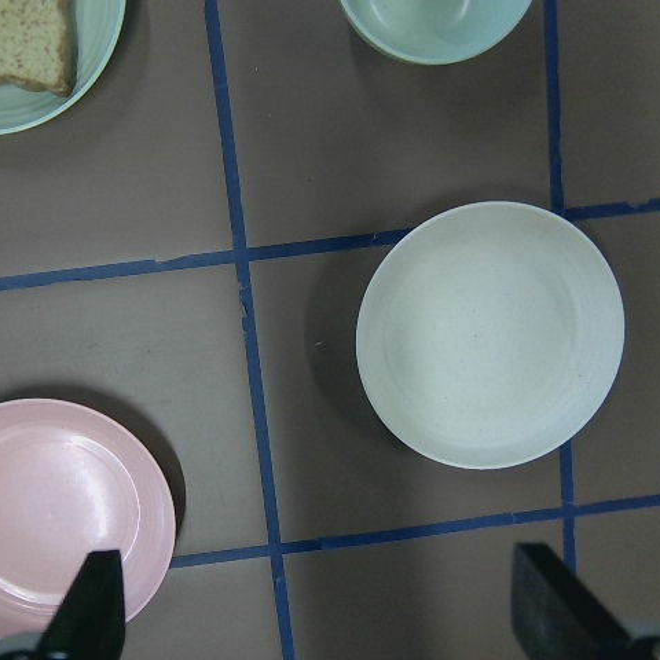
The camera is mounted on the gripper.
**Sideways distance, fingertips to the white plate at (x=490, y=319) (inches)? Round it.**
Roughly 6 inches to the right.

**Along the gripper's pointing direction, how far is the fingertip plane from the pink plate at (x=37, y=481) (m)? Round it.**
Approximately 0.33 meters.

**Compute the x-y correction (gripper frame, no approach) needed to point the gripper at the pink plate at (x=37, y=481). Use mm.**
The gripper should go 193 millimeters to the left and 99 millimeters down.

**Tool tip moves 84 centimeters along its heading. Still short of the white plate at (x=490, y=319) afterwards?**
no

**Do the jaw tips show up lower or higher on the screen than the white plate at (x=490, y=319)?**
In the photo, the jaw tips appear lower than the white plate at (x=490, y=319).

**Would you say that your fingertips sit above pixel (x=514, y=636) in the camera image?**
Yes.

